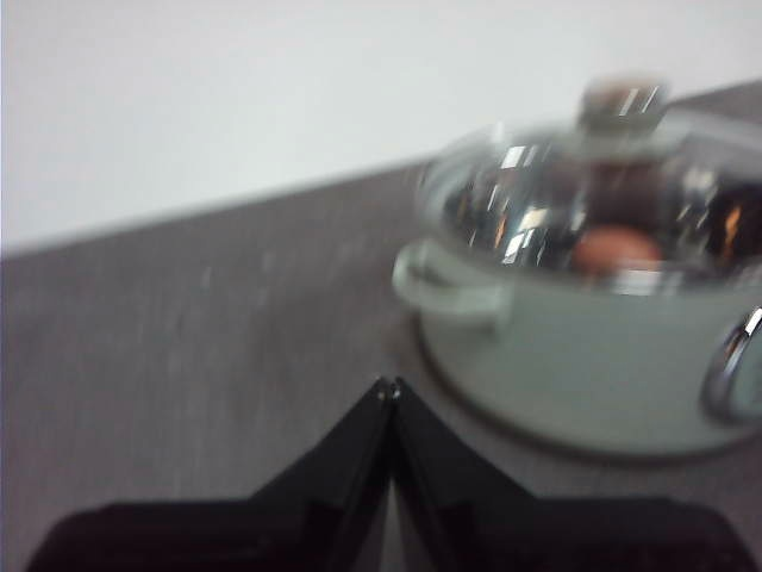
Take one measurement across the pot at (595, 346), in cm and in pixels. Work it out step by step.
Physical span ≈ 18.9 cm
Edges: (576, 114), (576, 449)
Apparent span = 449 - 114 = 335 px
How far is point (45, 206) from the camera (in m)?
0.671
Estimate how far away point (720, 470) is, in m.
0.310
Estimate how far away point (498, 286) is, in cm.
27.1
